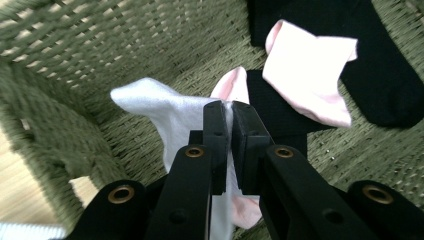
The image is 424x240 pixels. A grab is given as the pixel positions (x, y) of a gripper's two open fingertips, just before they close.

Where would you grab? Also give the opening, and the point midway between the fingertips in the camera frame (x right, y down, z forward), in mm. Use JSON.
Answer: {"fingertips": [[319, 145], [335, 75]], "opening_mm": 72, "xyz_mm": [112, -10, 210]}

